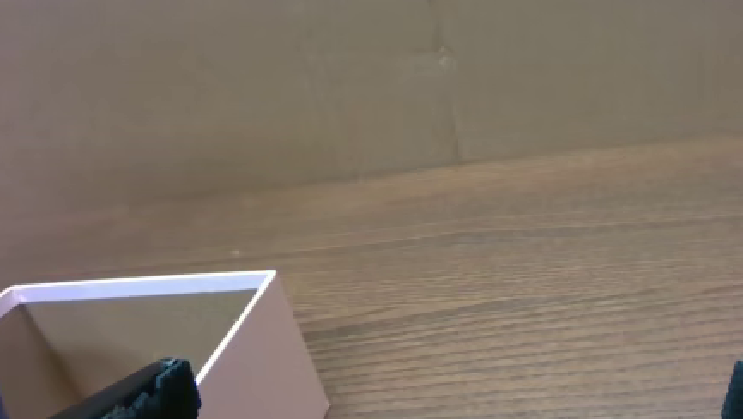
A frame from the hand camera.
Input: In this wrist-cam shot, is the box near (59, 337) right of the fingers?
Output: No
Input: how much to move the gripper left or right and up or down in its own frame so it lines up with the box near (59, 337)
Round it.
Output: Left by 10 inches, down by 6 inches
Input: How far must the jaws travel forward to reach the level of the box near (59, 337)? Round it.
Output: 8 inches
